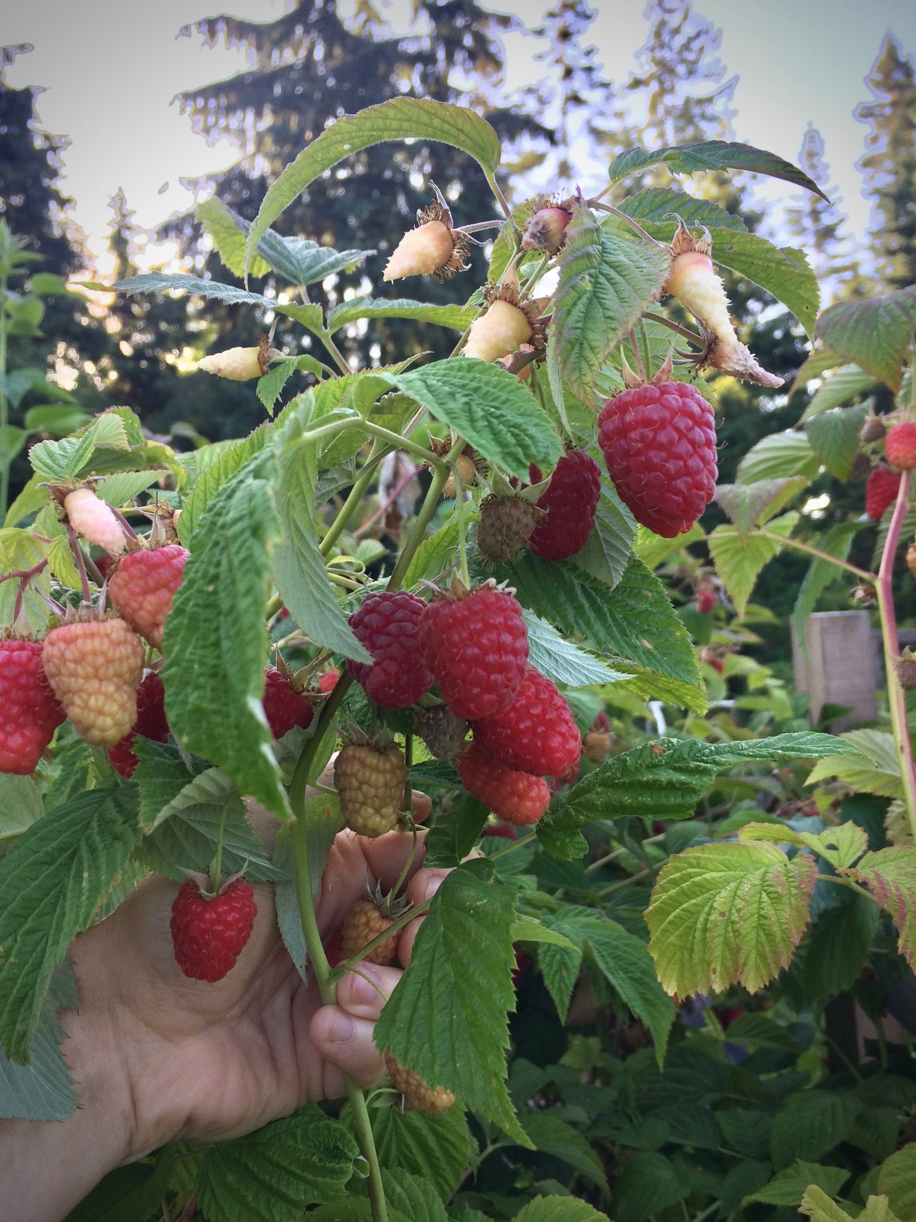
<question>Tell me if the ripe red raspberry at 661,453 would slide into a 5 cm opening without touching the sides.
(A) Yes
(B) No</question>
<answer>A</answer>
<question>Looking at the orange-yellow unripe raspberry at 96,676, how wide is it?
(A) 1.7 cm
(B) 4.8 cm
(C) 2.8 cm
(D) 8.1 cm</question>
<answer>A</answer>
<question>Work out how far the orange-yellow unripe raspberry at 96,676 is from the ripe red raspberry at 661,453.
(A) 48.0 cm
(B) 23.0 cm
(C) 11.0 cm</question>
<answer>C</answer>
